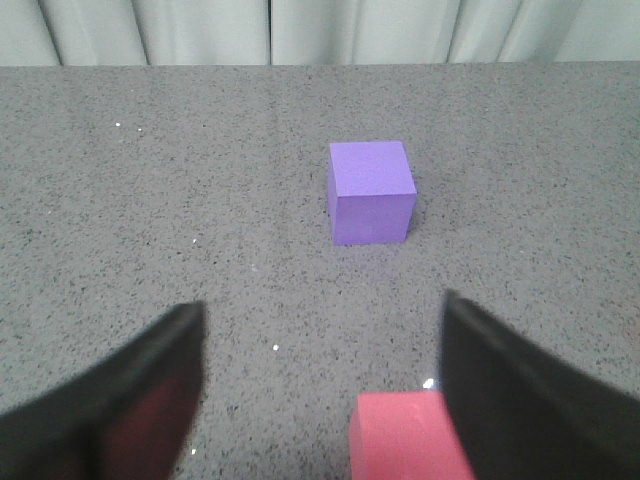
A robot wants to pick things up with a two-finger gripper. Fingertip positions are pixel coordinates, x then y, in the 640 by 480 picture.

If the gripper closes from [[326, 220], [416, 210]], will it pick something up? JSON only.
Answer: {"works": true}

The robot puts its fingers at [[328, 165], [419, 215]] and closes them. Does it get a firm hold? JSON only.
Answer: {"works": true}

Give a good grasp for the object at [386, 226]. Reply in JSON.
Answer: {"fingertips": [[321, 171], [412, 223]]}

